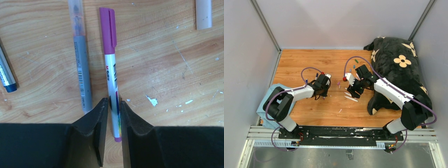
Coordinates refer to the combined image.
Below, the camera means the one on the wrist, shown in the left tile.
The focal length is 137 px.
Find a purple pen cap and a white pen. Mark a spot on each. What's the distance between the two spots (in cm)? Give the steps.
Purple pen cap: at (108, 28), depth ≈ 12.4 cm
White pen: at (111, 75), depth ≈ 13.6 cm
Difference across the image ≈ 4.2 cm
Depth difference = 13.6 − 12.4 = 1.2 cm
Straight-line distance = √(difference across the image² + depth difference²) = √(4.2² + 1.2²) = 4.4 cm
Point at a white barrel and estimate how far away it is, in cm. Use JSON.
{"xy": [203, 14], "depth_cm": 12.4}
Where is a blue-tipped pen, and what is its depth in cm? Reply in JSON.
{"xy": [7, 77], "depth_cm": 13.3}
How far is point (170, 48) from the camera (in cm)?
13.9
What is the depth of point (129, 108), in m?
0.113
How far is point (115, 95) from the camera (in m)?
0.142
